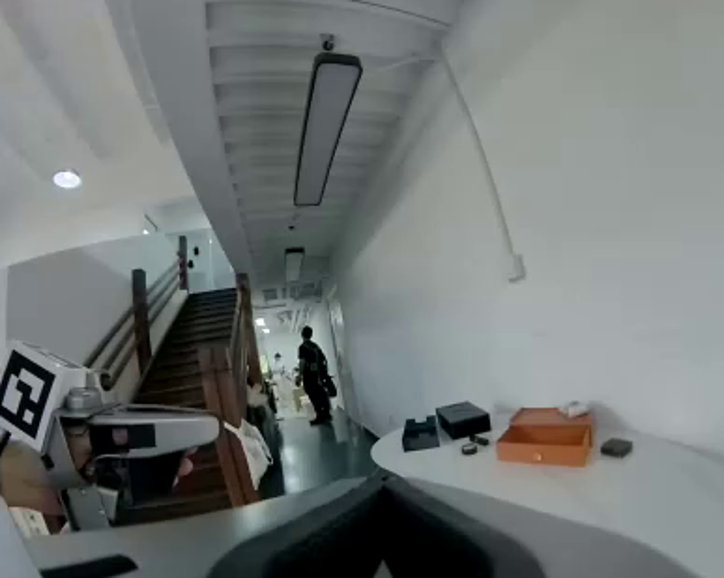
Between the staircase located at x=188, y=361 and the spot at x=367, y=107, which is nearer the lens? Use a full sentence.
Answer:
Comparing the spot at x=367, y=107 and the staircase located at x=188, y=361, the smaller distance from the camera belongs to the spot at x=367, y=107.
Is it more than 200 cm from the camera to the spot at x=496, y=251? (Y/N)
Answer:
N.
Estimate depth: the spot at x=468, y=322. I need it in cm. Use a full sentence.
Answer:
The camera is separated from the spot at x=468, y=322 by 131.3 cm.
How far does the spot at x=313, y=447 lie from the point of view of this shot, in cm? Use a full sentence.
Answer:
Seen from the camera, the spot at x=313, y=447 lies at a depth of 311.0 cm.
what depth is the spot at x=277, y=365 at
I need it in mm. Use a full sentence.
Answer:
The camera is separated from the spot at x=277, y=365 by 4485 mm.
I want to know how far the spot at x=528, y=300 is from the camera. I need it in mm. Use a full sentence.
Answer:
Relative to the camera, the spot at x=528, y=300 sits at a depth of 949 mm.
